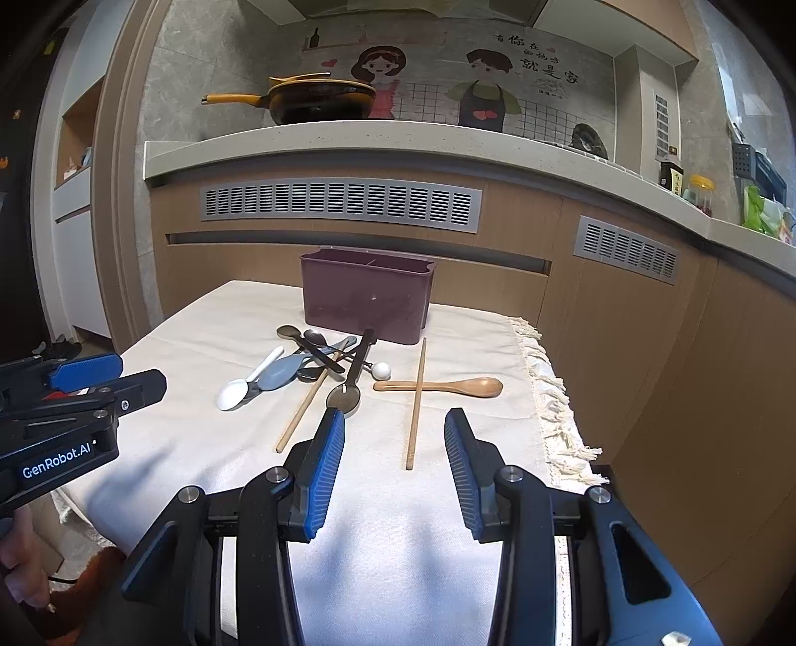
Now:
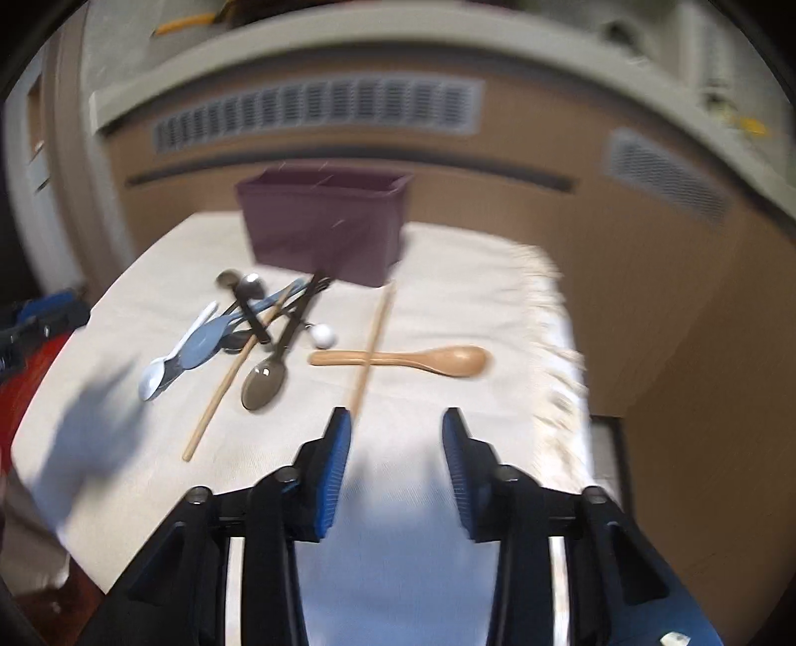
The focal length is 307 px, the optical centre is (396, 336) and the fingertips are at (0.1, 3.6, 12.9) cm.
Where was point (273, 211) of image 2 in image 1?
[331, 280]
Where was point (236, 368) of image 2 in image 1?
[314, 391]
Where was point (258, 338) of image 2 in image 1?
[333, 370]
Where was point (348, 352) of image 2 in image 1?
[403, 381]
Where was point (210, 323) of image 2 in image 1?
[282, 359]
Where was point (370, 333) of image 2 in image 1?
[418, 370]
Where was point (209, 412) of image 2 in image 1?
[296, 419]
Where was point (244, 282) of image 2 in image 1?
[309, 333]
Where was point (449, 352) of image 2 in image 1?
[474, 381]
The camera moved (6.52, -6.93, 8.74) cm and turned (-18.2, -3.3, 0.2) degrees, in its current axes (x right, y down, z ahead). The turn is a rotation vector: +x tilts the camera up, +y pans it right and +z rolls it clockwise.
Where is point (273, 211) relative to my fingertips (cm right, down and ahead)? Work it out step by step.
In image 1: (331, 280)
Lens distortion: too large to triangulate
Estimated depth ≈ 28.1 cm
Right of the camera ≈ -12.7 cm
Down from the camera ≈ -13.0 cm
Offset = (right, down, depth) − fingertips = (-12.7, -13.0, 28.1) − (0.1, 3.6, 12.9) = (-12.8, -16.6, 15.2) cm
If I closed now, would that point be between the fingertips? no
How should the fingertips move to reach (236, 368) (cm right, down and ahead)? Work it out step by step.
In image 1: (314, 391)
Lens distortion: too large to triangulate
Estimated depth ≈ 22.9 cm
Right of the camera ≈ -13.3 cm
Down from the camera ≈ 2.7 cm
Offset = (right, down, depth) − fingertips = (-13.3, 2.7, 22.9) − (0.1, 3.6, 12.9) = (-13.4, -0.9, 10.0) cm
If I closed now, would that point be between the fingertips? no
